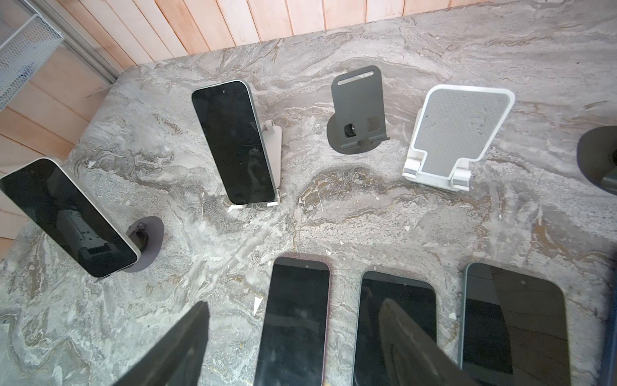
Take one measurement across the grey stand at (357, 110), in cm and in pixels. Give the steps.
True size ≈ 5.9 cm
Endpoints: (335, 113), (383, 107)
Apparent size = √((383 − 335)² + (113 − 107)²) = 48 px
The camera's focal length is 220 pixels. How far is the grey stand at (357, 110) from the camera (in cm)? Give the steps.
Depth = focal length × true size ÷ apparent size = 220 × 5.9 ÷ 48 = 27.0 cm
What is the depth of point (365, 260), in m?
0.249
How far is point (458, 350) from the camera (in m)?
0.198
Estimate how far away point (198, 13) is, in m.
0.465
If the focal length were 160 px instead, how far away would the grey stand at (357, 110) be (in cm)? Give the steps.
Depth = focal length × true size ÷ apparent size = 160 × 5.9 ÷ 48 = 19.7 cm
